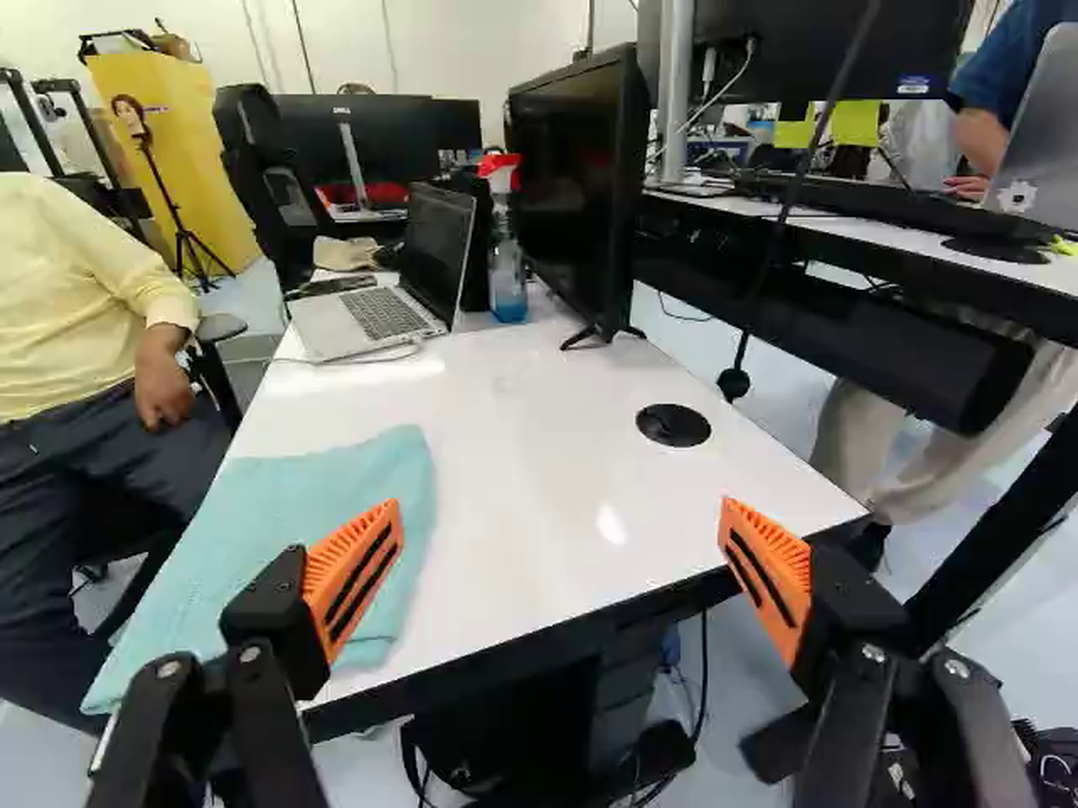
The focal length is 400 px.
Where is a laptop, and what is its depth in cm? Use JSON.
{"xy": [376, 318], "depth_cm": 74.5}
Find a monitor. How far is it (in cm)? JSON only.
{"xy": [578, 118], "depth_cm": 53.0}
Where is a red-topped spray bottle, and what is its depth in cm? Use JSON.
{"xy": [496, 167], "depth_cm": 63.8}
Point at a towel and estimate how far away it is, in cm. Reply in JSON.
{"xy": [266, 504], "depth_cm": 37.1}
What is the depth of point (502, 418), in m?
0.50
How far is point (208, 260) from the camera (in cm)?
362.1
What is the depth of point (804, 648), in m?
0.12
